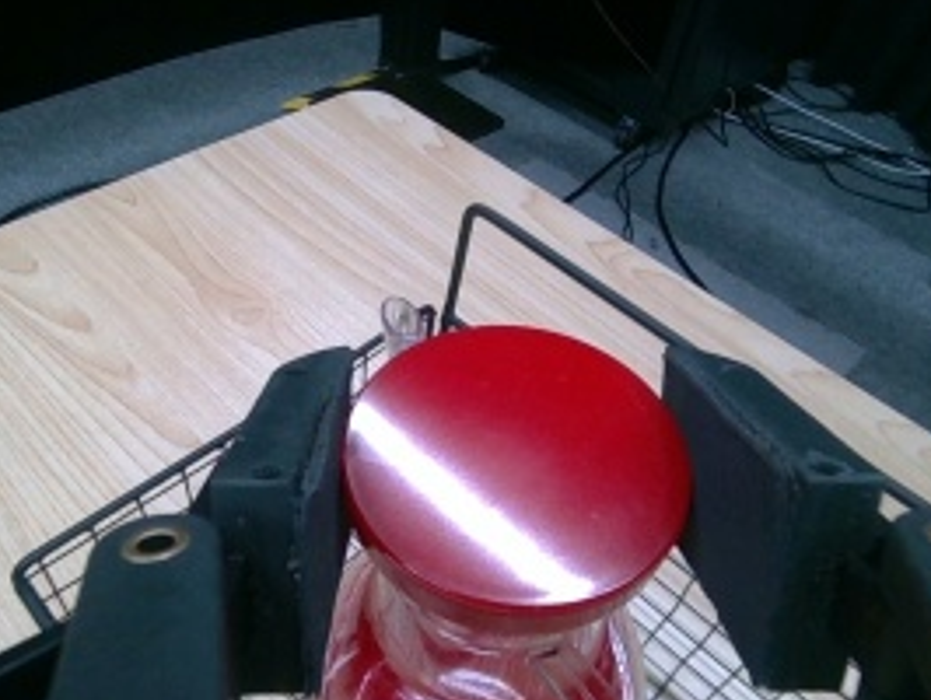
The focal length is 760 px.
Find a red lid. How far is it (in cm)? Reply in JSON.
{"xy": [516, 460], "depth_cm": 8.0}
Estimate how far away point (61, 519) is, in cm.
27.2
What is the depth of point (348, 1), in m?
1.730
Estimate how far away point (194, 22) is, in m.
1.505
